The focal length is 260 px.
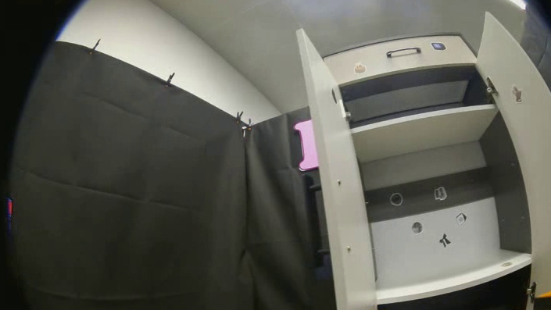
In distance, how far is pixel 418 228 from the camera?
1.997 ft

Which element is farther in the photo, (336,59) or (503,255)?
(336,59)

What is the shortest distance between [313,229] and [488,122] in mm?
753

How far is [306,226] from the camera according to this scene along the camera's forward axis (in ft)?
3.082

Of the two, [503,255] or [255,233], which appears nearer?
[503,255]

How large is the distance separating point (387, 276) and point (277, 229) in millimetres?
535

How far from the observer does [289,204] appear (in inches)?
40.88

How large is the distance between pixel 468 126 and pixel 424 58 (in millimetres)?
260

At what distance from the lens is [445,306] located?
445 mm

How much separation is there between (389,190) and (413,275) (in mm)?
304

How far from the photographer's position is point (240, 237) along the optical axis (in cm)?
113.5

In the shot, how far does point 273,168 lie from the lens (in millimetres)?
1192

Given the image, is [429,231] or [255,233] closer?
[429,231]

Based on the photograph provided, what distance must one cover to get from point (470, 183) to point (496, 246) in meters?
0.230

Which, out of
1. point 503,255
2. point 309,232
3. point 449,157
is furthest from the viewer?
point 309,232

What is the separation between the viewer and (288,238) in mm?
967

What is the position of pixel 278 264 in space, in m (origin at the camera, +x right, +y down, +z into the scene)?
(0.005, 0.506, 0.934)

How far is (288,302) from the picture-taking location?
2.707 ft

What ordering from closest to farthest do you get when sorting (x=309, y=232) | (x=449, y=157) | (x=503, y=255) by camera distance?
(x=503, y=255), (x=449, y=157), (x=309, y=232)

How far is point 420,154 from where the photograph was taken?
694 millimetres

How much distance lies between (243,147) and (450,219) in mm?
1114

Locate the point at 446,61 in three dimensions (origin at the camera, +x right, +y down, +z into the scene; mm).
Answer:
(471, -345, 557)

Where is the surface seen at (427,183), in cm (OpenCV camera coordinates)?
(45.2, 7.8, 64.6)
